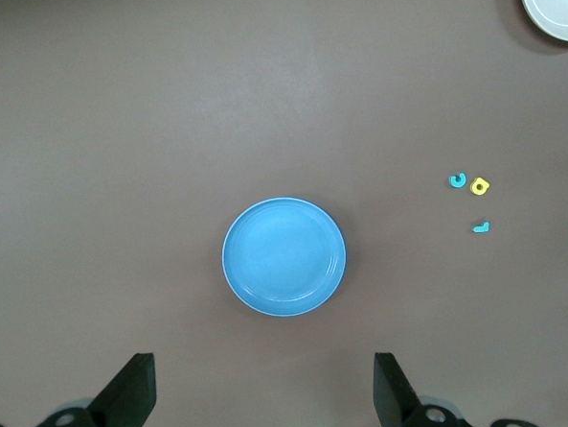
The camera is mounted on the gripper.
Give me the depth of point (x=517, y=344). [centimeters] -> It's roughly 64.9 cm from the lens.
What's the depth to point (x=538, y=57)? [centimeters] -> I'd say 56.6 cm.
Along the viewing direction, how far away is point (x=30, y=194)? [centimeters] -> 59.6 cm.
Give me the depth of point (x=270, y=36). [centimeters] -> Roughly 55.8 cm.
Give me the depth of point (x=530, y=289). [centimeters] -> About 63.2 cm from the camera.
